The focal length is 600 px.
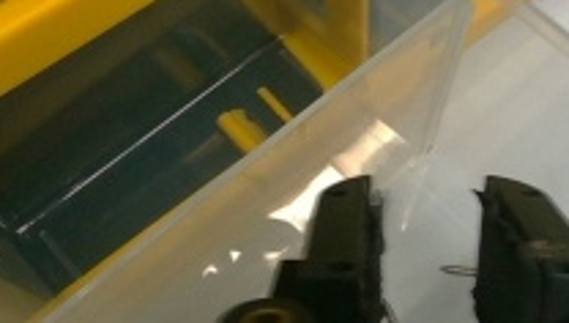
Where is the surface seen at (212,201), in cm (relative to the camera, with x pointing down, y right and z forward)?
(0.8, -1.3, 11.4)

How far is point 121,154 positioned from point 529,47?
0.134 m

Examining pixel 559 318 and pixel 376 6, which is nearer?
pixel 559 318

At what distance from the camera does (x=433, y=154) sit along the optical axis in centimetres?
21.4

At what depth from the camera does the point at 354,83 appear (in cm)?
11.7

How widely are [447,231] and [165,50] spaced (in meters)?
0.117

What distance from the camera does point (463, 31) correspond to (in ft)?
0.438

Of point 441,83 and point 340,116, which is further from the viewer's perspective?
point 441,83

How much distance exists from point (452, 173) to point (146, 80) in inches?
4.40

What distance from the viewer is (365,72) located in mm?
117

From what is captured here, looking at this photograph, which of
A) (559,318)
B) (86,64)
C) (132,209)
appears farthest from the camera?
(86,64)

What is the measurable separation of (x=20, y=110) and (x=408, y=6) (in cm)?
13.3

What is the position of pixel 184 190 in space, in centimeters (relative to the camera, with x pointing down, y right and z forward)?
(1.0, -3.1, 19.9)

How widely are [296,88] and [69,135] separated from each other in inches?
2.98

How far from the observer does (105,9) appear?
0.370 ft

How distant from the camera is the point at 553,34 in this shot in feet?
0.369

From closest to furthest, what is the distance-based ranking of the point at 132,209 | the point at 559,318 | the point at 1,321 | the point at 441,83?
1. the point at 559,318
2. the point at 1,321
3. the point at 441,83
4. the point at 132,209

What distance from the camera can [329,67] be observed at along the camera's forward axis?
20.5 centimetres

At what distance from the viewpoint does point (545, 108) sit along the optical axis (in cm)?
13.1

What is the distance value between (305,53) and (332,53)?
0.041 ft

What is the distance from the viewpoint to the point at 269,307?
0.075m

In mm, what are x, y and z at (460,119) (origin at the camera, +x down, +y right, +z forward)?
(-13, 52, 172)

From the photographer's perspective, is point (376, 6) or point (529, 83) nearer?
point (529, 83)
